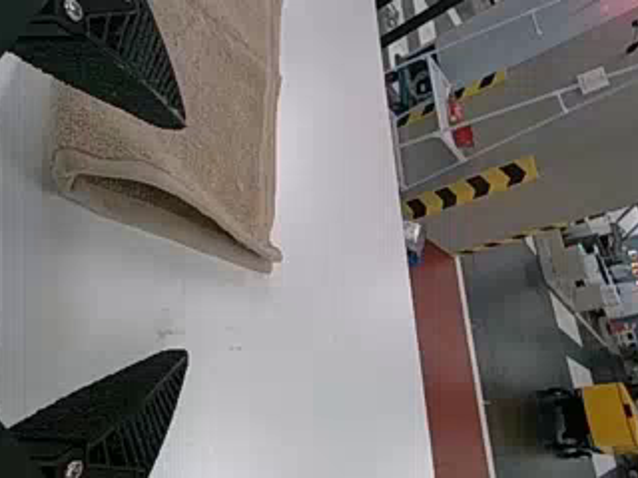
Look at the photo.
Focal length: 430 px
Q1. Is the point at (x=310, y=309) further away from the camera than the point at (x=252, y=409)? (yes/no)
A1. yes

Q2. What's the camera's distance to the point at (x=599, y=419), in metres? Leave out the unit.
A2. 3.73

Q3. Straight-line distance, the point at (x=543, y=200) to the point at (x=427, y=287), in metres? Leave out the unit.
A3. 0.88

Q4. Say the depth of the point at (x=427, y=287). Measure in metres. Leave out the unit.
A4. 2.74

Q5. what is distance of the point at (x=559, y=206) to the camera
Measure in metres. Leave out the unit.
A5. 2.42

